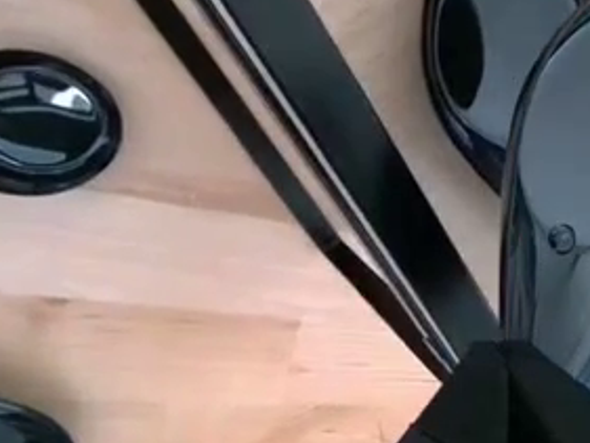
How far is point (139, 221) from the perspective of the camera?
0.964 ft

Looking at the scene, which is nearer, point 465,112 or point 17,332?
point 465,112

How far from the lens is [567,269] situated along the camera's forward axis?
10.5 cm

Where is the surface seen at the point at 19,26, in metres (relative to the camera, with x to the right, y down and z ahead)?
(-0.092, -0.067, 0.263)

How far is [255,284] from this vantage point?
1.036 ft

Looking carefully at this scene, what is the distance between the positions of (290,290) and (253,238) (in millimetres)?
32

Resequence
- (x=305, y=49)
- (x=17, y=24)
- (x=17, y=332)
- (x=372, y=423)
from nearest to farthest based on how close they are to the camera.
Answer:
(x=305, y=49) → (x=17, y=24) → (x=17, y=332) → (x=372, y=423)

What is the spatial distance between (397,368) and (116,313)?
140 mm

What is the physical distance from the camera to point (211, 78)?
0.283m

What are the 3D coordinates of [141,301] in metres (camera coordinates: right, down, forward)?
(-0.062, 0.034, 0.306)

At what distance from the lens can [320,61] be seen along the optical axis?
0.346ft

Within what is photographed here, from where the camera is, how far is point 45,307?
29.7 cm

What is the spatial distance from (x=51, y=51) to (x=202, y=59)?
51mm

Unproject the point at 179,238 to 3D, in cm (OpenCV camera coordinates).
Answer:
(-4.6, 0.8, 30.0)

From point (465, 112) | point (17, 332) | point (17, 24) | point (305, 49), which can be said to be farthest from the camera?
point (17, 332)

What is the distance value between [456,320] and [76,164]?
0.616 feet

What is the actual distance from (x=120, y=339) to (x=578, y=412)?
26.0 cm

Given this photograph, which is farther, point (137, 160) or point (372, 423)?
point (372, 423)

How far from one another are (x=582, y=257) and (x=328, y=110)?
4.8 centimetres

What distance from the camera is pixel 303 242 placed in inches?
12.38

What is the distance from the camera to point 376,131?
11.2 cm

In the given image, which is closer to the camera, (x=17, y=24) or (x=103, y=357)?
(x=17, y=24)

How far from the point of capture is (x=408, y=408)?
363 mm
